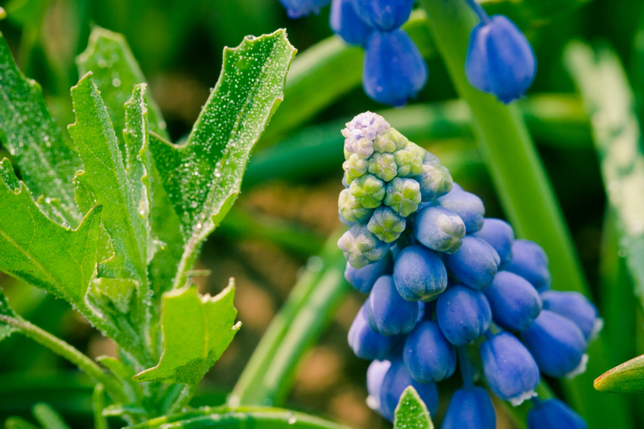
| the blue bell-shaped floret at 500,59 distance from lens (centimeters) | 6.8 |
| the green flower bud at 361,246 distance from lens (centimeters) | 5.7 |
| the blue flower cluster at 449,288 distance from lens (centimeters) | 6.1 |
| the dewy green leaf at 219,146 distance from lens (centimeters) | 6.3 |
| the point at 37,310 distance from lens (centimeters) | 10.0 |
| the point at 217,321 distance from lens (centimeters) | 5.5 |
